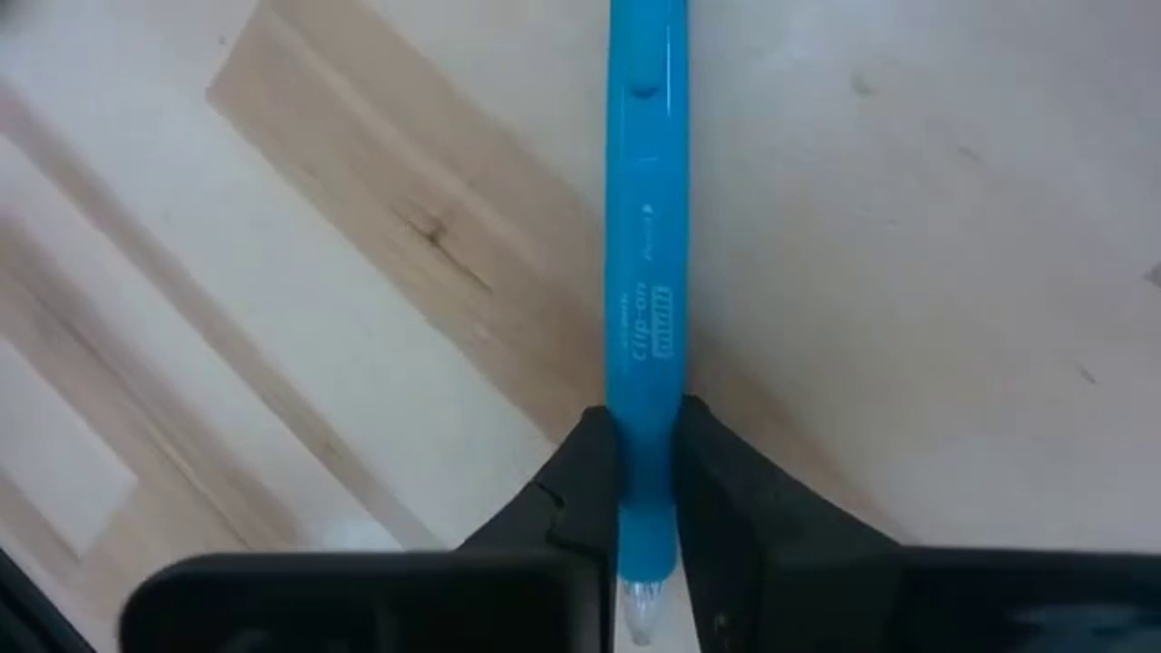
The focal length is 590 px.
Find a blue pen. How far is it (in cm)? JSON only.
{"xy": [646, 147], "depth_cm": 8.9}
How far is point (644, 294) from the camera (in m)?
0.092
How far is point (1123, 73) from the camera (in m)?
0.080
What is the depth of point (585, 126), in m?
0.097
